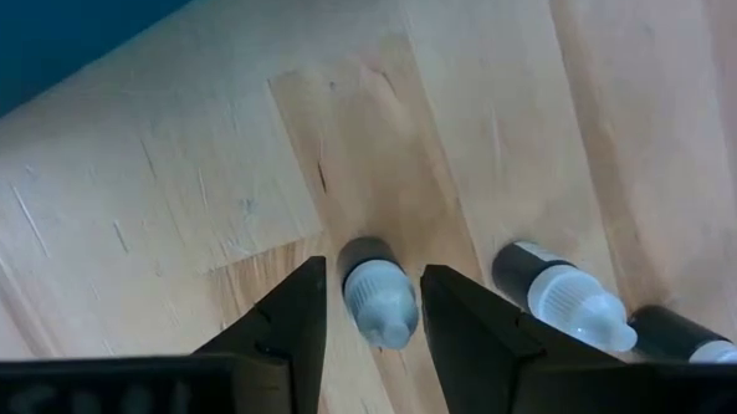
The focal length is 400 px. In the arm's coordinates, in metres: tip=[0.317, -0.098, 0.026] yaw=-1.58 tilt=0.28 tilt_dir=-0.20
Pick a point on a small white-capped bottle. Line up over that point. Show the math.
Small white-capped bottle: at (540, 279)
Going straight down, the gripper lands at: (379, 277)
Offset right in the image ~ 0.043 m
Offset up in the image ~ -0.001 m
Image right, in the arm's axes = (cos(yaw), sin(yaw)) = (cos(-1.58), sin(-1.58)) = (-0.009, -1.000)
Image up, in the arm's axes = (-sin(yaw), cos(yaw)) = (1.000, -0.009)
Move = offset right * image right + offset up * image up = 0.043 * (-0.009, -1.000) + (-0.001) * (1.000, -0.009) = (-0.001, -0.043) m
Target = tip + move = (0.317, -0.098) + (-0.001, -0.043) = (0.316, -0.141) m
Length of the move = sqrt((-0.001)**2 + (-0.043)**2) = 0.043 m
Lined up before moving (within 0.02 m)? 0.043 >= 0.02, so no
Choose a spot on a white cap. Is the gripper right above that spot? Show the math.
White cap: at (569, 301)
Going straight down, the gripper lands at: (379, 277)
Offset right in the image ~ 0.044 m
Offset up in the image ~ -0.004 m
Image right, in the arm's axes = (cos(yaw), sin(yaw)) = (cos(-1.58), sin(-1.58)) = (-0.009, -1.000)
Image up, in the arm's axes = (-sin(yaw), cos(yaw)) = (1.000, -0.009)
Move = offset right * image right + offset up * image up = 0.044 * (-0.009, -1.000) + (-0.004) * (1.000, -0.009) = (-0.004, -0.044) m
Target = tip + move = (0.317, -0.098) + (-0.004, -0.044) = (0.313, -0.142) m
Length of the move = sqrt((-0.004)**2 + (-0.044)**2) = 0.044 m
Lined up (within 0.02 m)? 0.044 >= 0.02, so no
